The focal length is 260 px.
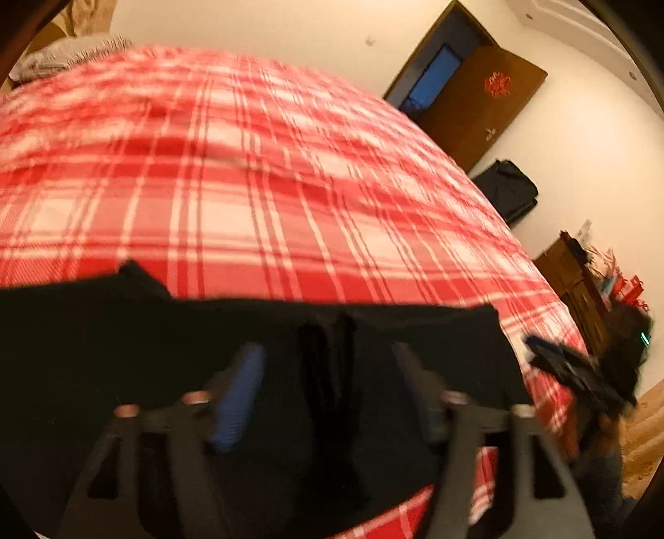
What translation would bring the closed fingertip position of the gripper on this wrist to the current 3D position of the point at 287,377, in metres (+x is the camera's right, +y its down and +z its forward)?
(-0.021, 0.020, 0.007)

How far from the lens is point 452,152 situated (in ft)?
7.378

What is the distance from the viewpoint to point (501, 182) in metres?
1.817

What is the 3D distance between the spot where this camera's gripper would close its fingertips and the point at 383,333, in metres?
0.071

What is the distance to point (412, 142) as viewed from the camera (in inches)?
28.62

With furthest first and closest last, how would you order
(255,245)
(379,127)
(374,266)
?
(379,127)
(374,266)
(255,245)

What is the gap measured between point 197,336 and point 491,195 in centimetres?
249.9

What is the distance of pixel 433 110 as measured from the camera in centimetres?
234.5

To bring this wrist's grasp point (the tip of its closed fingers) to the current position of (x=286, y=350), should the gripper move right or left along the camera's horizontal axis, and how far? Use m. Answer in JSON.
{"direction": "left", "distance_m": 0.022}

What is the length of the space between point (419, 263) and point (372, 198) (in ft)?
0.369

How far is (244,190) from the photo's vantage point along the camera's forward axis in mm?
221

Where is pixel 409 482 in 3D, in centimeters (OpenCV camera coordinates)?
(5.5, 12.8, 11.9)

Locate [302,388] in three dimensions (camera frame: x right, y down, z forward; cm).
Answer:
(-1.2, 6.1, 13.8)

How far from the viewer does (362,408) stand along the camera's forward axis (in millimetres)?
141

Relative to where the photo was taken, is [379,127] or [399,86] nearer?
[379,127]

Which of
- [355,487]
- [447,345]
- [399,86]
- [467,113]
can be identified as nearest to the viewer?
[355,487]

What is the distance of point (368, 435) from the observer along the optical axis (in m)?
0.132

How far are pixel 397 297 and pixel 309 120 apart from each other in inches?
15.71

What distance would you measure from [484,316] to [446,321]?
6.9 cm

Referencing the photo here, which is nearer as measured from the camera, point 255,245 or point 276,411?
point 276,411

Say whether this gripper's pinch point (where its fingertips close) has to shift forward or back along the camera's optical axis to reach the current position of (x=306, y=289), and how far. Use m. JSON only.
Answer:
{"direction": "forward", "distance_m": 0.058}

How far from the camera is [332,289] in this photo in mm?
202

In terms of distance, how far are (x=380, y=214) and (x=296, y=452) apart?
28.3 cm

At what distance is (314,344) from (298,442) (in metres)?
0.060

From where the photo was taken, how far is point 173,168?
195mm

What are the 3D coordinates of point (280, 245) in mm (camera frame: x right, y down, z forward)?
(-35, -30, 202)

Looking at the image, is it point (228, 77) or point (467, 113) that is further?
point (467, 113)
